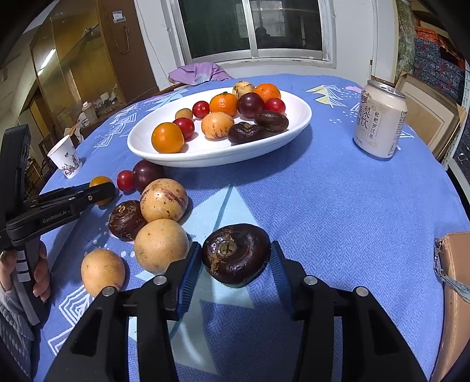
For the dark wrinkled fruit at [235, 252] to get to the pale can at [376, 114], it must be dragged across the image to the right.
If the white plate at [219, 154] were picked up and set down at the pale can at [376, 114], it would have traveled across the image to the right.
Sliding the dark wrinkled fruit at [235, 252] over to the pale can at [376, 114] would move it in the image in this vertical direction: up.
The dark wrinkled fruit at [235, 252] is the target; the vertical direction the white plate at [219, 154] needs to travel in the image is down.
